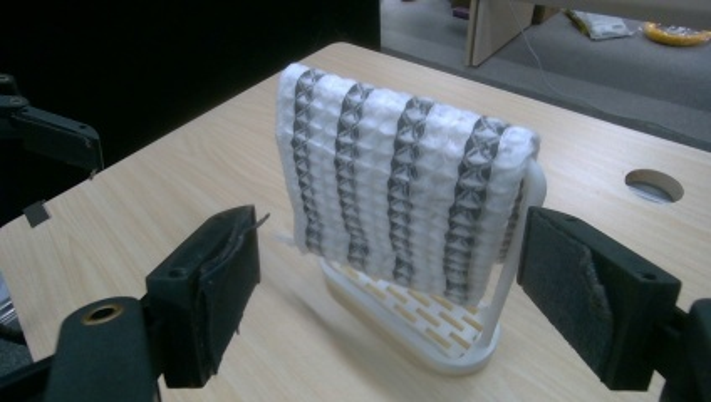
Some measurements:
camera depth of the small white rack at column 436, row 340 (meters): 0.28
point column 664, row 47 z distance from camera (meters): 1.71
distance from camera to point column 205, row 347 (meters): 0.07
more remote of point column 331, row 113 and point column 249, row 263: point column 331, row 113
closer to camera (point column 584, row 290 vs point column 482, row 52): point column 584, row 290
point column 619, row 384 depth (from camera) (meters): 0.07
